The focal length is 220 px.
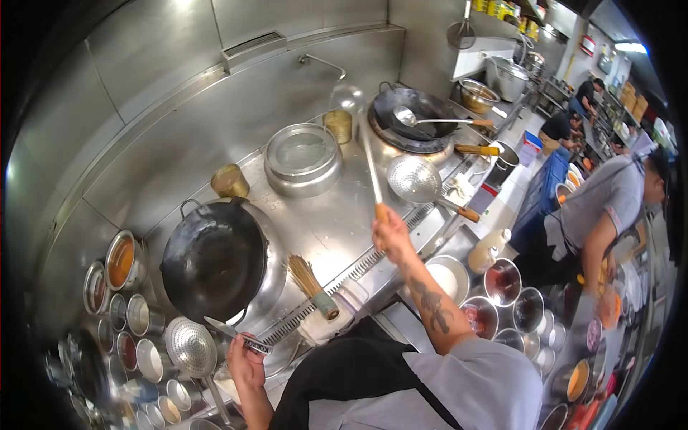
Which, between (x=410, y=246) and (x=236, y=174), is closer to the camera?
(x=410, y=246)

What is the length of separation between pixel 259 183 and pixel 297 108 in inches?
20.87

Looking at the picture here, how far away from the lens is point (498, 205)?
177.2cm

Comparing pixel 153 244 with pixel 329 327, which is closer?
pixel 329 327

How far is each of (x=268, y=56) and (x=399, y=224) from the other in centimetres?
84.4

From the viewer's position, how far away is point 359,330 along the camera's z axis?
1.372 m

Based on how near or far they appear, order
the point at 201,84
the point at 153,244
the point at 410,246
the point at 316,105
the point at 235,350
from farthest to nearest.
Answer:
the point at 316,105 > the point at 153,244 > the point at 201,84 > the point at 410,246 > the point at 235,350

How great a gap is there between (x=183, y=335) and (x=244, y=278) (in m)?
0.400

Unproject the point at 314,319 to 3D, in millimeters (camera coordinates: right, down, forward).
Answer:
(-98, 348, 642)

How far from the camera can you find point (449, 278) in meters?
0.678

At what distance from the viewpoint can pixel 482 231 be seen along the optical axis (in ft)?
5.375

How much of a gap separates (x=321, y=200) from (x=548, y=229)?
1.059 meters

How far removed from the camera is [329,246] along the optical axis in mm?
867

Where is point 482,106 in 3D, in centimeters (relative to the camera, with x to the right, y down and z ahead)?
(91.6, -69.2, 115.4)

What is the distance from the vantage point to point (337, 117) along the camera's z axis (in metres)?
1.148

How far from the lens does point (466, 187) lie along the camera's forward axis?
882mm

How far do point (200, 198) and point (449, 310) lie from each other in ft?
3.424

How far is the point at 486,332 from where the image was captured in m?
0.564

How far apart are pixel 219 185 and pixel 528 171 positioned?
302.7 centimetres

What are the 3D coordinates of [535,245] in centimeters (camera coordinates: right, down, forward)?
(158.7, 29.3, 131.3)

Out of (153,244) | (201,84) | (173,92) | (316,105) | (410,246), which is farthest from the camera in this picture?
(316,105)

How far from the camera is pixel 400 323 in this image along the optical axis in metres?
1.195
